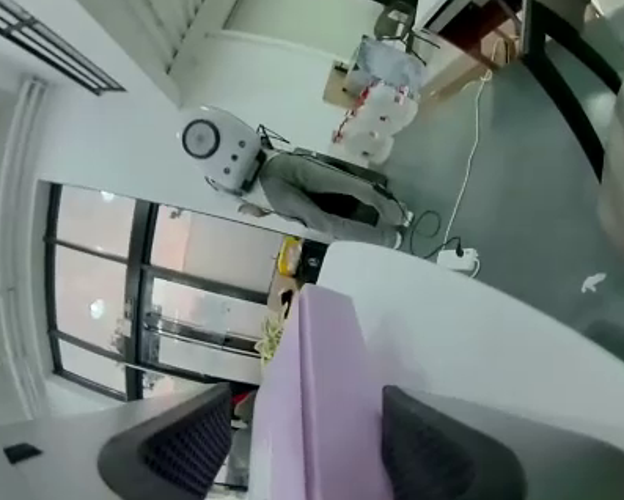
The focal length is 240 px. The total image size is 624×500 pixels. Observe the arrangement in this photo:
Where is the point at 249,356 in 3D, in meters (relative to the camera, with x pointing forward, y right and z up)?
(3.331, -0.963, -1.616)

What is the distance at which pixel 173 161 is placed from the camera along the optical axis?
102.78 inches

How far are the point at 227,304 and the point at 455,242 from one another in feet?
9.67

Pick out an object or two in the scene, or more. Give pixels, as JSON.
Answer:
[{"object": "folder", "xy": [327, 415]}]

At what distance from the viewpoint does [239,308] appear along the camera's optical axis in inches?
127.18

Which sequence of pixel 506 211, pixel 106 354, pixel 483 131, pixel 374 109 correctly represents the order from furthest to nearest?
1. pixel 106 354
2. pixel 374 109
3. pixel 483 131
4. pixel 506 211

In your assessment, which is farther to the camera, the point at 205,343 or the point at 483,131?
the point at 205,343

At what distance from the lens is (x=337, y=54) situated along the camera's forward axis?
8.800 feet

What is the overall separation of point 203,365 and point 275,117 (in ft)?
12.09

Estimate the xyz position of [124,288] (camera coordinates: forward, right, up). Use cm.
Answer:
(287.4, -272.8, -51.4)

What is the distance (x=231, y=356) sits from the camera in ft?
10.77

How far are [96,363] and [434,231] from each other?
17.184 ft

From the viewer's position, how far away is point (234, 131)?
935 millimetres

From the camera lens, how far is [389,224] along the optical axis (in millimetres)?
1553

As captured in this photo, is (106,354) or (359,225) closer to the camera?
(359,225)

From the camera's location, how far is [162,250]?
2961 mm

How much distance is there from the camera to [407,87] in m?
2.20

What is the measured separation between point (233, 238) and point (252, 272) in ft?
1.77
